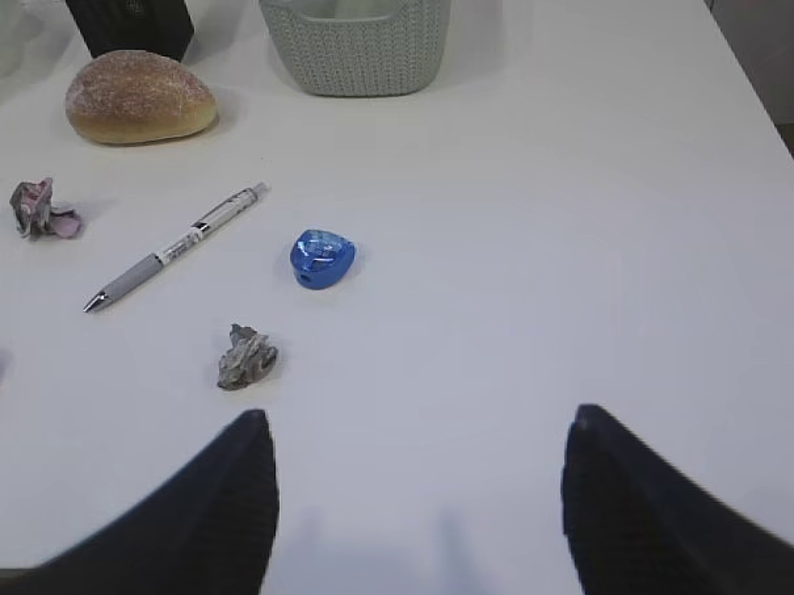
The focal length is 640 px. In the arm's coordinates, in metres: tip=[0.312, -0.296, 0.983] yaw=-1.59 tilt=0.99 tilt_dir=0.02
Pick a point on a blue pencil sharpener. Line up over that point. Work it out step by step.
Blue pencil sharpener: at (320, 255)
Going straight down, the gripper lands at: (431, 590)
Gap right in the image ≈ -0.066 m
Gap up in the image ≈ 0.198 m
Image right, in the arm's axes = (cos(yaw), sin(yaw)) = (cos(-1.59), sin(-1.59)) = (-0.019, -1.000)
Image up, in the arm's axes = (-sin(yaw), cos(yaw)) = (1.000, -0.019)
Move = gap right × image right + gap up × image up = -0.066 × (-0.019, -1.000) + 0.198 × (1.000, -0.019) = (0.199, 0.062) m
Target = tip + move = (0.312, -0.296) + (0.199, 0.062) = (0.511, -0.234) m
Distance to move = √(0.199² + 0.062²) = 0.208 m
Lined up to begin with (within 0.02 m)? 0.208 ≥ 0.02, so no
